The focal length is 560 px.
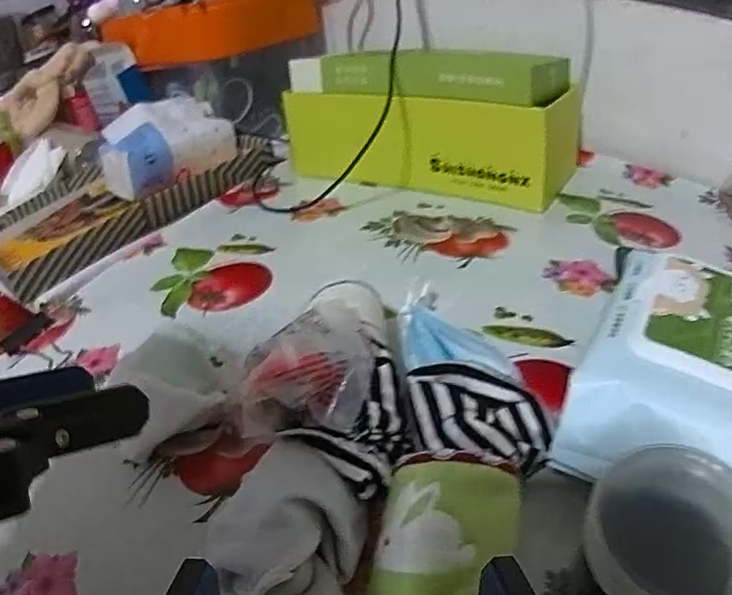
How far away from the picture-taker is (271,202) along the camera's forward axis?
1.789 feet

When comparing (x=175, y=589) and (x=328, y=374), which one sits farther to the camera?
(x=328, y=374)

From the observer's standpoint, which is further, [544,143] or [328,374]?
[544,143]

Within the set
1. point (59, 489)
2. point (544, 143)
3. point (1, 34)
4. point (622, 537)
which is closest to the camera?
point (622, 537)

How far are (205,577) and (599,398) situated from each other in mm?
177

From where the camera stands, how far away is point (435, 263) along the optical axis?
413mm

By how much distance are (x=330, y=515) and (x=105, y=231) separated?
413mm

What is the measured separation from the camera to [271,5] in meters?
0.627

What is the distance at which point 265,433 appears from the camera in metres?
0.233

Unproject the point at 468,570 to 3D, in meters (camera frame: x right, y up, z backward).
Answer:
(0.037, -0.093, -0.174)

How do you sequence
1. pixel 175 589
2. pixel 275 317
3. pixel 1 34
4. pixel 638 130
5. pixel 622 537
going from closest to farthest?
1. pixel 175 589
2. pixel 622 537
3. pixel 275 317
4. pixel 638 130
5. pixel 1 34

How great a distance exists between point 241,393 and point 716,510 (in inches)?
7.77

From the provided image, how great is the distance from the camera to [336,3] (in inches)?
27.32

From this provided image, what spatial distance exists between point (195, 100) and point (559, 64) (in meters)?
0.449

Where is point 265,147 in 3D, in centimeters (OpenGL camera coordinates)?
(-11.1, 17.4, -61.8)

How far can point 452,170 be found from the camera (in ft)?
1.651

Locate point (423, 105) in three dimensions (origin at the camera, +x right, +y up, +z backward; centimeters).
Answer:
(5.1, 17.4, -48.1)

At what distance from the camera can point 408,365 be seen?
0.298m

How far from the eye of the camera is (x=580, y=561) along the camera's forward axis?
0.204 meters

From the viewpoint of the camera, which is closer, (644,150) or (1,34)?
(644,150)

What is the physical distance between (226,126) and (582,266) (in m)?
0.433

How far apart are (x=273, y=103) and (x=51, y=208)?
325 mm

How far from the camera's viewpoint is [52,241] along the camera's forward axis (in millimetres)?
561
